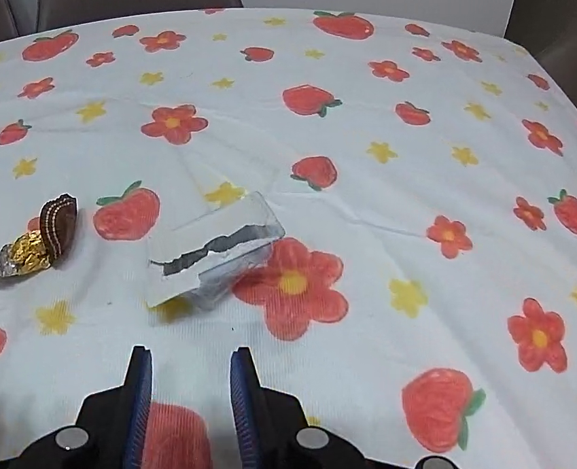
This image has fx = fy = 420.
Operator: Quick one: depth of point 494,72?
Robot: 45.6 centimetres
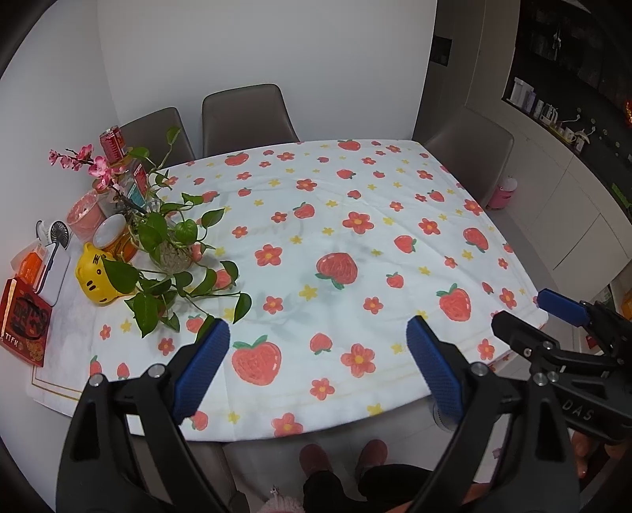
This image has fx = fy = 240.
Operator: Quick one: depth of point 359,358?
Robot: 35.3 centimetres
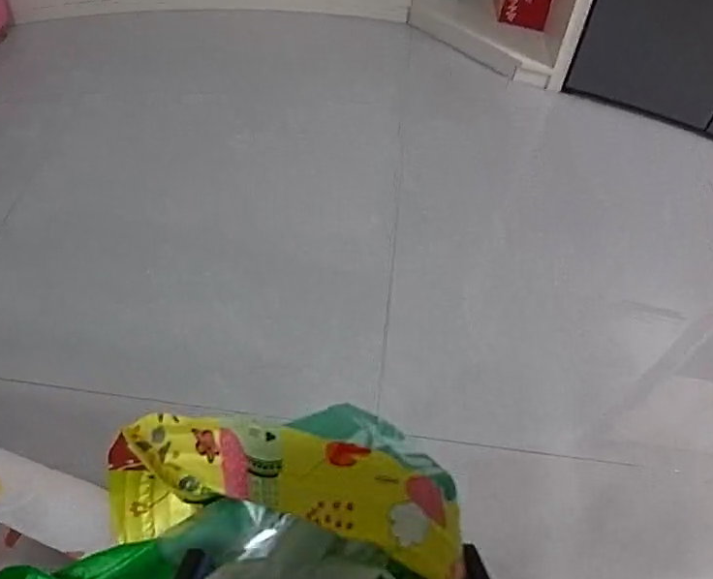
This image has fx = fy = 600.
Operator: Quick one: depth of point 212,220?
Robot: 107.4 centimetres
